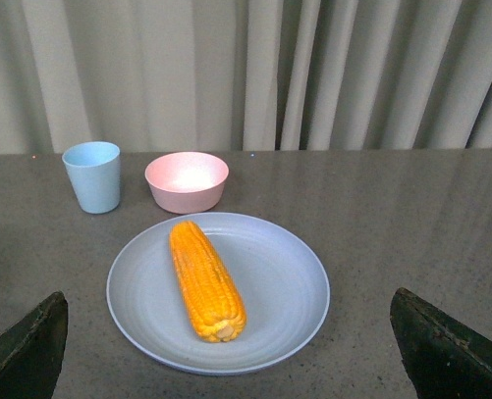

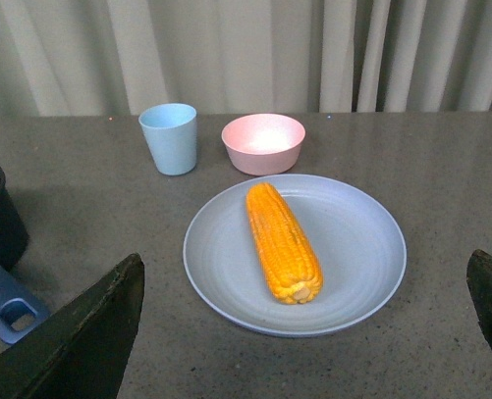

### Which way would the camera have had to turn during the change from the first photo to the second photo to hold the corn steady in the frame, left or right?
right

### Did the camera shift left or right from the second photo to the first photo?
right

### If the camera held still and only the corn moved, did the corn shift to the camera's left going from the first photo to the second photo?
no

